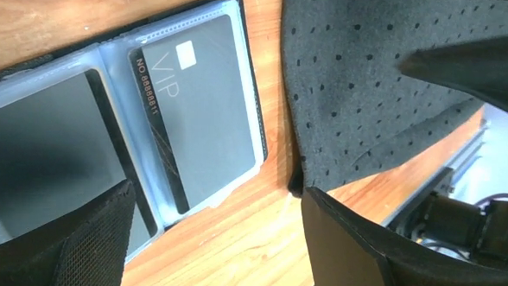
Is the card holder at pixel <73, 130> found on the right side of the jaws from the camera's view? no
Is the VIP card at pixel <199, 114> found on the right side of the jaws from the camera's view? no
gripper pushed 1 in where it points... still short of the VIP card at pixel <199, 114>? yes
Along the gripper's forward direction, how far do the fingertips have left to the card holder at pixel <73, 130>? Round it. It's 1 cm.
